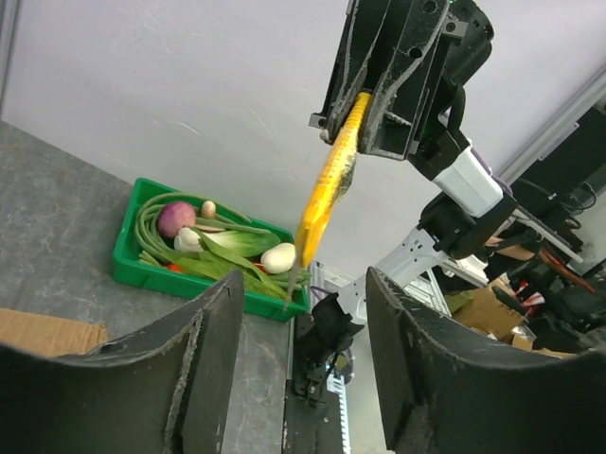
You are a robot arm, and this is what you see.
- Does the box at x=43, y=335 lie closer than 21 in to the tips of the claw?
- yes
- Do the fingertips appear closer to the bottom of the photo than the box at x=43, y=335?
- no
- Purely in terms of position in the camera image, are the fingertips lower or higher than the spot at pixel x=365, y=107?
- lower
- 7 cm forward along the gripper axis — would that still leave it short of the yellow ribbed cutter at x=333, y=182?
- no
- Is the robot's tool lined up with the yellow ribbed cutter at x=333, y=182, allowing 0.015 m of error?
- no
